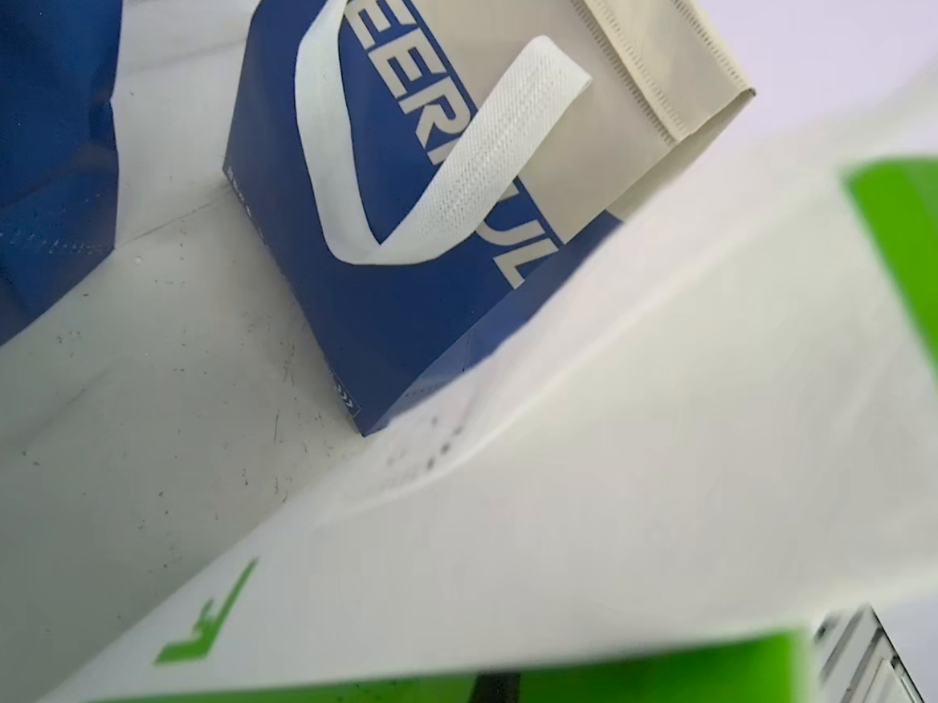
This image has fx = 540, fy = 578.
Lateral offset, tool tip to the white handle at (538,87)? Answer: Right: 0.4 cm.
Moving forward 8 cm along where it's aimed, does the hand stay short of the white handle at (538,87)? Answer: Yes.
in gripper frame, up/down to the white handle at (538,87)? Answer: Up: 8.1 cm.
